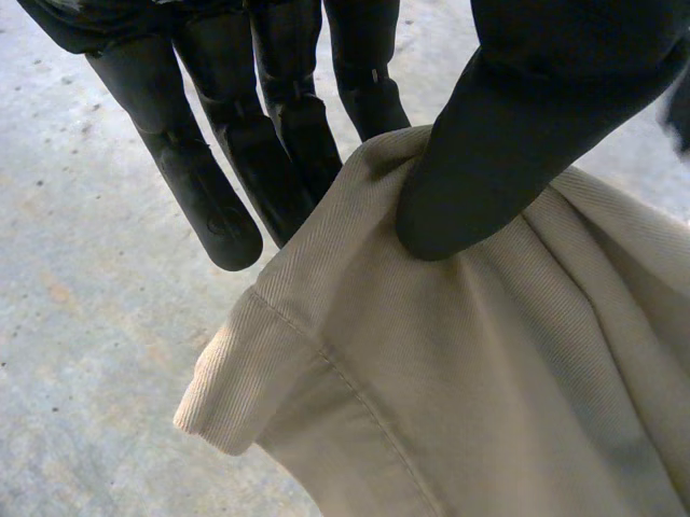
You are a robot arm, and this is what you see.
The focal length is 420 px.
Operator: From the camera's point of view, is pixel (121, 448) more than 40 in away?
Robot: No
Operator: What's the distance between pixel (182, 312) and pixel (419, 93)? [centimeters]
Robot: Looks like 52.7 cm.
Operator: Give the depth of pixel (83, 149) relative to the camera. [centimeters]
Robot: It's 63.8 cm away.
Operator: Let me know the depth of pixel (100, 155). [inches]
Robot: Looks like 25.2 in.
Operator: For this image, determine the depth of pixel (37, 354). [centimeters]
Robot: Roughly 57.2 cm from the viewpoint.
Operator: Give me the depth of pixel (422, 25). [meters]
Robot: About 0.756 m from the camera.
